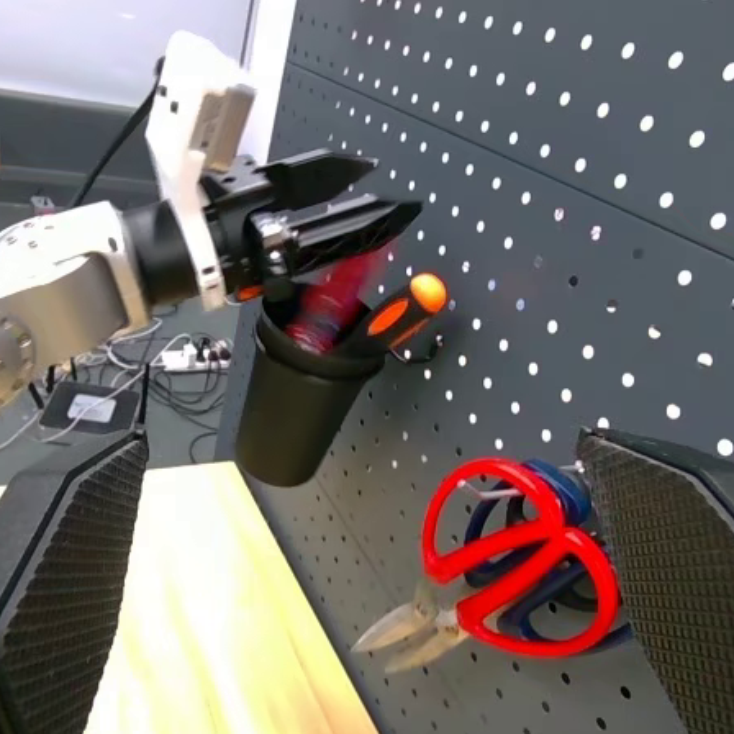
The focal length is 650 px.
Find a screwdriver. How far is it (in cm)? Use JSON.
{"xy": [402, 315], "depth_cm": 34.6}
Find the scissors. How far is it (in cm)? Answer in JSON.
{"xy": [538, 544], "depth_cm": 26.6}
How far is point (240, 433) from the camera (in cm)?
43.1
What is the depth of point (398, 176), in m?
0.41
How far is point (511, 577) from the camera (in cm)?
27.4
